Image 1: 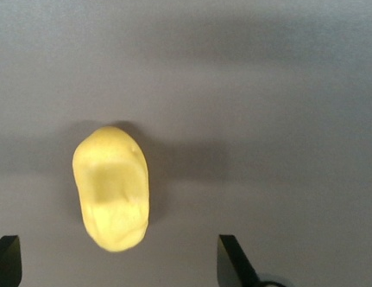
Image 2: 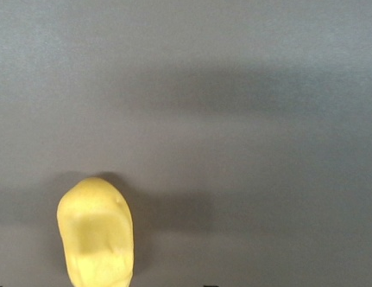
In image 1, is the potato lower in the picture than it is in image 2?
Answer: no
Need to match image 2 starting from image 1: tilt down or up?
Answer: up
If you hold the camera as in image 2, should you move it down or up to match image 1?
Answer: down
